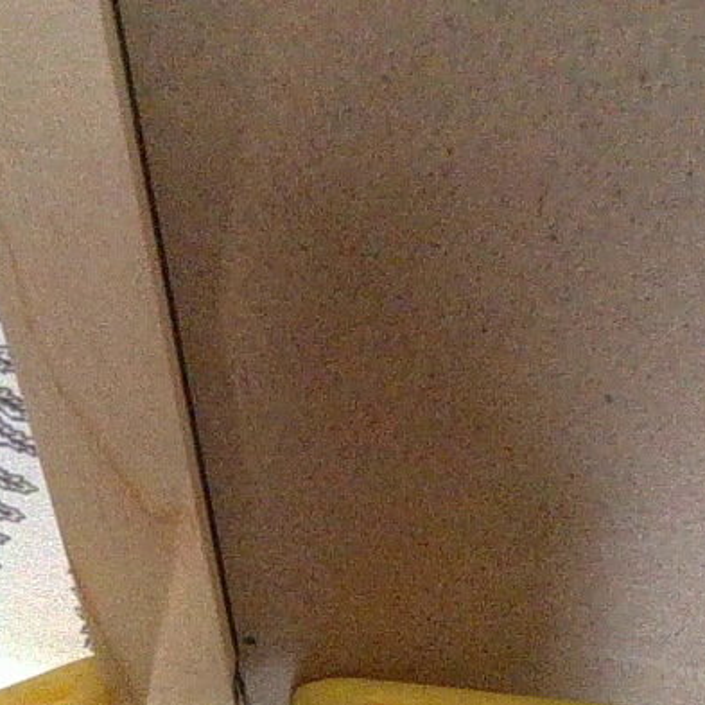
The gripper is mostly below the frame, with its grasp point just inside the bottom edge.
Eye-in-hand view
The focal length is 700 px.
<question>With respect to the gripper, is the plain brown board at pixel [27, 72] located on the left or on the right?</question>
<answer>Left</answer>
